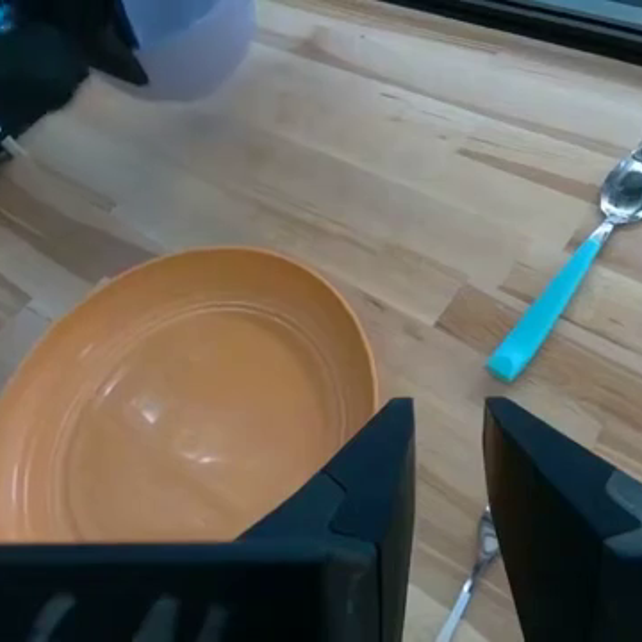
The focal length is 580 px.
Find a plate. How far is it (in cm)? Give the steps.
Location: (188, 395)
Edge pixels: (2, 395), (375, 395)
Span in pixels = 375 - 2 = 373 px
Real span ≈ 24.2 cm
Depth = focal length × real span / span in pixels = 580 × 24.2 / 373 = 37.6 cm
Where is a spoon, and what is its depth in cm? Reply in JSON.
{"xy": [635, 184], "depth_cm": 38.9}
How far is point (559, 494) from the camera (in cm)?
6.9
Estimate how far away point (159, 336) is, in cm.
41.5
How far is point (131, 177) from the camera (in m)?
0.513
